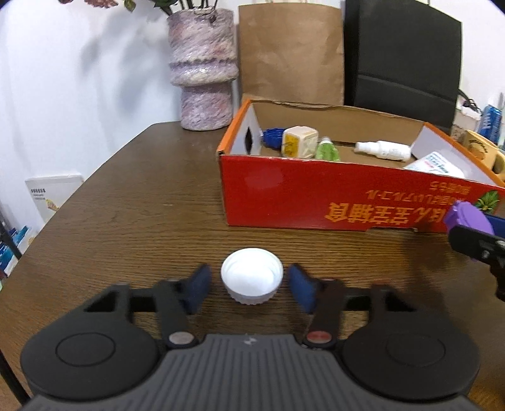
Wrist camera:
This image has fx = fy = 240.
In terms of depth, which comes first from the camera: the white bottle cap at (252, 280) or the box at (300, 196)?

The white bottle cap.

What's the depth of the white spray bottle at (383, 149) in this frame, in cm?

Approx. 31.9 centimetres.

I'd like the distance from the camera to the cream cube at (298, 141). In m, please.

Approx. 0.292 metres.

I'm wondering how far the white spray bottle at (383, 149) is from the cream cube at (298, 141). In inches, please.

Approx. 5.9 inches.

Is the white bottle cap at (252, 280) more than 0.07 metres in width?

No.

